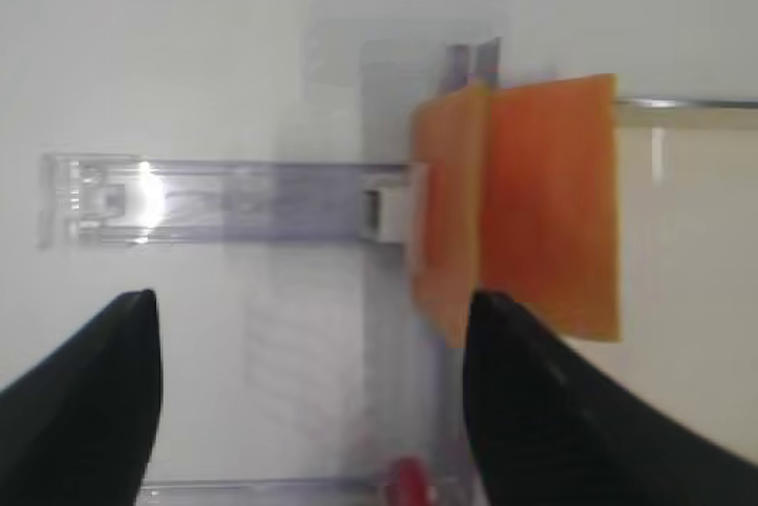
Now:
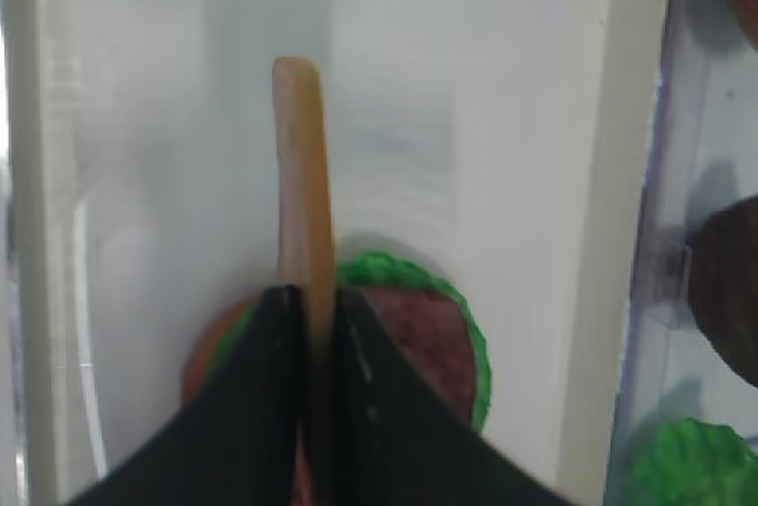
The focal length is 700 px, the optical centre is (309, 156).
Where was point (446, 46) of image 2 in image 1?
out of view
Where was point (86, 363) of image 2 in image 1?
out of view
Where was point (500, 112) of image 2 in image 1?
out of view
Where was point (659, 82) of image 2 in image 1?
out of view
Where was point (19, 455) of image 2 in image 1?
out of view
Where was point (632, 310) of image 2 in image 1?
out of view
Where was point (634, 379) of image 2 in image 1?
out of view
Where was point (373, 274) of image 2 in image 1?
out of view
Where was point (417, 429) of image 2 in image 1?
on the gripper
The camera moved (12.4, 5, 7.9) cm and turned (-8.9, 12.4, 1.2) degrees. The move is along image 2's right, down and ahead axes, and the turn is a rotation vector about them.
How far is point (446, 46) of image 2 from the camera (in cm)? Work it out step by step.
In image 1: out of view, so can't triangulate
Depth by eye ≈ 28.7 cm
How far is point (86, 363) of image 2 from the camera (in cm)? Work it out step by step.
In image 1: out of view, so can't triangulate
Depth by eye ≈ 27.2 cm
